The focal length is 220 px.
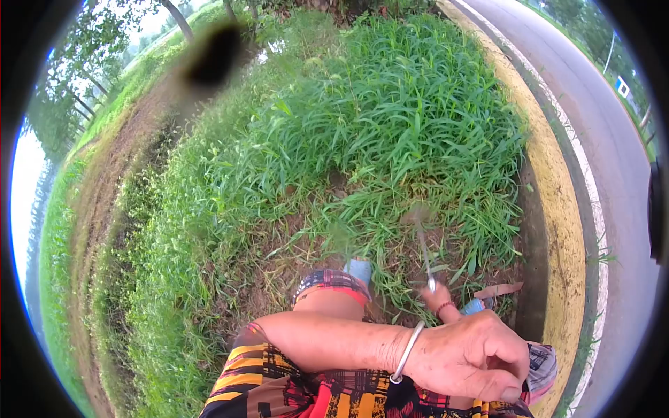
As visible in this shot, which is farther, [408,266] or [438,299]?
[408,266]

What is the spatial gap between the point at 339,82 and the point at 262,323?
29.37 inches

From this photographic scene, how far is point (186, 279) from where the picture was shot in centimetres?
93.7

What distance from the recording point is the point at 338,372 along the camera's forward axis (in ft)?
0.679

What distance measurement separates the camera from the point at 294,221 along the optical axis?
0.888 metres

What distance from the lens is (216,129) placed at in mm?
1497

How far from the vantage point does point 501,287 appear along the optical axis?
532 mm

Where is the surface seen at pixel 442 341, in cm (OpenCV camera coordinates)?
(7.8, 10.0, 12.7)

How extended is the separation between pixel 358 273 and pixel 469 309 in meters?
0.392

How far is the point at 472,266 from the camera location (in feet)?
1.971

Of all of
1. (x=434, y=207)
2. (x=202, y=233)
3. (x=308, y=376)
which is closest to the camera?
(x=308, y=376)

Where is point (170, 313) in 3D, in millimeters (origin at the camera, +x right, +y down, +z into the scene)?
(-895, 543, 774)

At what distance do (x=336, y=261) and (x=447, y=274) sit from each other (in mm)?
396

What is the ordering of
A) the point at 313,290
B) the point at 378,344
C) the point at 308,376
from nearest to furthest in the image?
the point at 378,344
the point at 308,376
the point at 313,290

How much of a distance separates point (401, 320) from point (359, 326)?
0.530 metres

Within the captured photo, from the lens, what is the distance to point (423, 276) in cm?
66.6

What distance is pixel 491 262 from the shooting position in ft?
1.971

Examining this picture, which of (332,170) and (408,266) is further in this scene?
(332,170)

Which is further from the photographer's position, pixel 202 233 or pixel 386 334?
pixel 202 233

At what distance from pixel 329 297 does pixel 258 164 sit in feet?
2.388

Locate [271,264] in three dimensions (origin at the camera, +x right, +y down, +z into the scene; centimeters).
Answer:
(-28.0, 22.4, 84.2)

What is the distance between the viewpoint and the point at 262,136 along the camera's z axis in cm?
75.2

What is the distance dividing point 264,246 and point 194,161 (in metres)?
1.185
